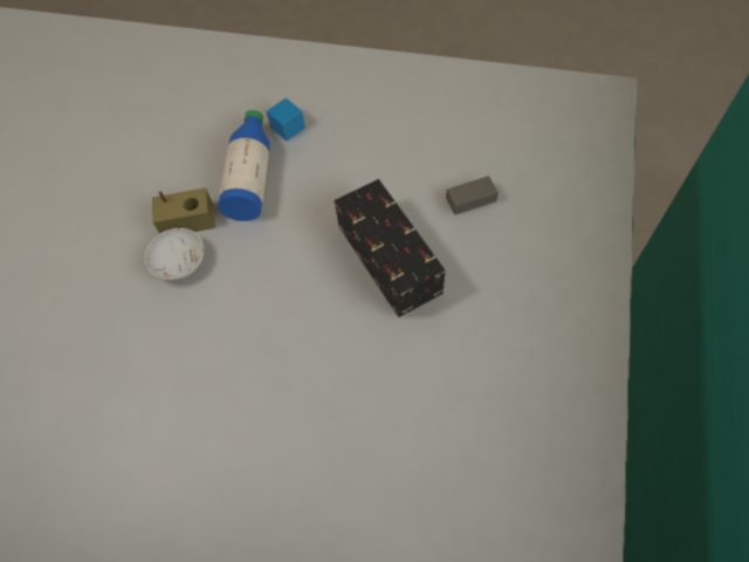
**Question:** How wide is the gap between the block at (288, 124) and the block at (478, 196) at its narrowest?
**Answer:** 10.7 inches

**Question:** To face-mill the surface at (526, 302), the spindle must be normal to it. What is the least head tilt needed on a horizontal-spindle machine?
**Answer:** 90°

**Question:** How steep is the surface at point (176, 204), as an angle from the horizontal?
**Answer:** 0°

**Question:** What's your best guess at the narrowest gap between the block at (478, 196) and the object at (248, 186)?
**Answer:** 10.9 inches

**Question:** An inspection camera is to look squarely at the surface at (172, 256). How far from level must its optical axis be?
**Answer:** 90°

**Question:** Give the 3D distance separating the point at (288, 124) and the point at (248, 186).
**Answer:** 6.0 inches

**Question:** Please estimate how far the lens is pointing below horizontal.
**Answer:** 61°

